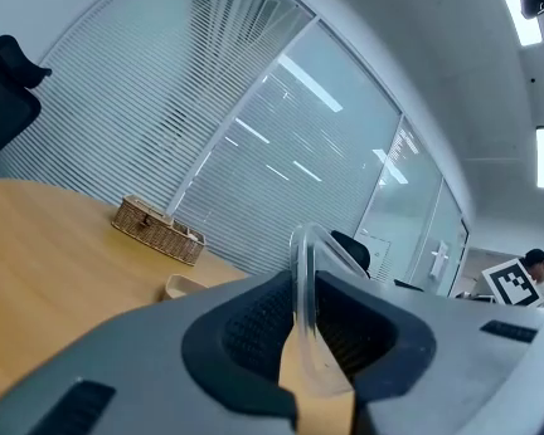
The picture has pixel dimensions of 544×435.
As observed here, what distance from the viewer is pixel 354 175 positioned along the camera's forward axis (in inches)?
49.16

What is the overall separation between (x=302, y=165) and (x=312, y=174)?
0.090m

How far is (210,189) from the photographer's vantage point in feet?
3.128

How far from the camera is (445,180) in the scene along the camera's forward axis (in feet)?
6.033

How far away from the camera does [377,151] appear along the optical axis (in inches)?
50.99

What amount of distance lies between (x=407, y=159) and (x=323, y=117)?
1048 mm

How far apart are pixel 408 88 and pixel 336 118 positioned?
47.02 inches

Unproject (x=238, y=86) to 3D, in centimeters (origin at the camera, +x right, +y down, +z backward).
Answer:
(-20.4, -69.5, -87.5)

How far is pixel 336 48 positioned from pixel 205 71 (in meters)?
0.987

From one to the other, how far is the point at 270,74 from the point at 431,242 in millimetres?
2502

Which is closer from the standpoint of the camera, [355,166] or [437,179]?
[355,166]

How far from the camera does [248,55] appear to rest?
84.9 cm

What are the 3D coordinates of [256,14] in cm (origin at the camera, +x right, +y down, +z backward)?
(-16.0, -124.5, -78.7)

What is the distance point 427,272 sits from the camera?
197.1 cm

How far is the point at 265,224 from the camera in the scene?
3.568 ft

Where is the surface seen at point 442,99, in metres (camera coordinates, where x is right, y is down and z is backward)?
(2.261, -1.501, -1.591)

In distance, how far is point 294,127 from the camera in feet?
3.371

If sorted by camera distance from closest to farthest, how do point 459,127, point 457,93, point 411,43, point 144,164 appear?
point 144,164
point 411,43
point 457,93
point 459,127

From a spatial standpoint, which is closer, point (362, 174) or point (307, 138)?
point (307, 138)

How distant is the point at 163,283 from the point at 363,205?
1.313 meters

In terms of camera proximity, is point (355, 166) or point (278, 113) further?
point (355, 166)

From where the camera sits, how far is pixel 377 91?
1.202 m

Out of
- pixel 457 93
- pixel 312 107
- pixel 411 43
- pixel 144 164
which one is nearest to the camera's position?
pixel 144 164
